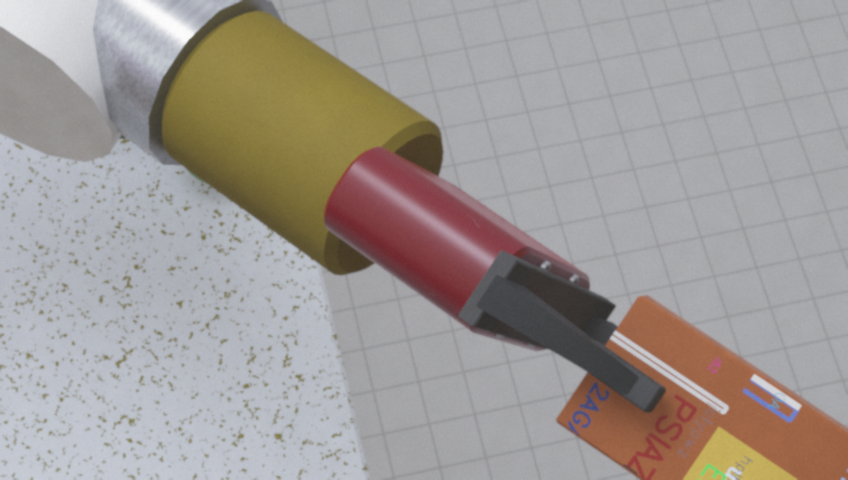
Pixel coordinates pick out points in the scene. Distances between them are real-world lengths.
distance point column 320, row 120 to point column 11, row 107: 128 mm
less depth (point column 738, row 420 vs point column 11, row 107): point column 738, row 420
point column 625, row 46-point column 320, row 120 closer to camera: point column 320, row 120
